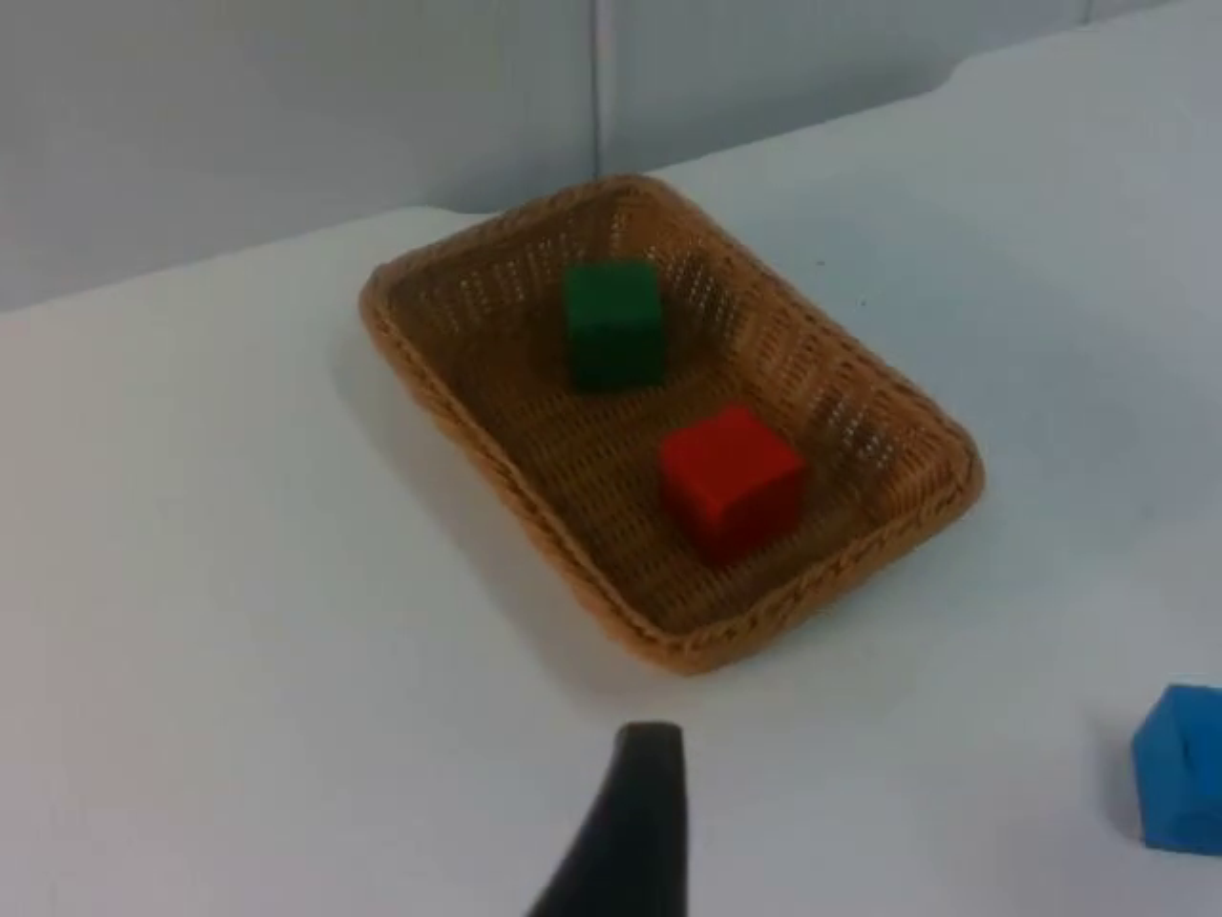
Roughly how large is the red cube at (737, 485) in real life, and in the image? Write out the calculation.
Real size ≈ 6.8 cm
Opposite edges: (693, 426), (776, 538)
Size in the image = √((776 - 693)² + (538 - 426)²) = 139 px
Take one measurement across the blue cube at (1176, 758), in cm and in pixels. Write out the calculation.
Real size ≈ 6.6 cm
Opposite edges: (1176, 684), (1176, 851)
Size in the image = 851 - 684 = 167 px
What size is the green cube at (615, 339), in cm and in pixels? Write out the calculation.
Real size ≈ 6.8 cm
Opposite edges: (609, 260), (619, 387)
Size in the image = √((619 - 609)² + (387 - 260)²) = 127 px
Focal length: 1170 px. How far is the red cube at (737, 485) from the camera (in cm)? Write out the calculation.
Distance = focal length · real size / size in the image = 1170 · 6.8 / 139 = 57.2 cm
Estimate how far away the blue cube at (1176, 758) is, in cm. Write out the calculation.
Distance = focal length · real size / size in the image = 1170 · 6.6 / 167 = 46.2 cm
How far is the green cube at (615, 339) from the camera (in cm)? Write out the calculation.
Distance = focal length · real size / size in the image = 1170 · 6.8 / 127 = 62.6 cm
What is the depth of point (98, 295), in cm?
70.6
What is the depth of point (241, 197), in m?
0.702
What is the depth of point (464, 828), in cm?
48.8
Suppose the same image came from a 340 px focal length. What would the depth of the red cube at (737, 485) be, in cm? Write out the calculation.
Distance = focal length · real size / size in the image = 340 · 6.8 / 139 = 16.6 cm
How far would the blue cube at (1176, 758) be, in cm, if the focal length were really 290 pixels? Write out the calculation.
Distance = focal length · real size / size in the image = 290 · 6.6 / 167 = 11.5 cm
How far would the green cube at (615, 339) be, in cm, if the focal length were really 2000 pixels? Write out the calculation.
Distance = focal length · real size / size in the image = 2000 · 6.8 / 127 = 107.1 cm
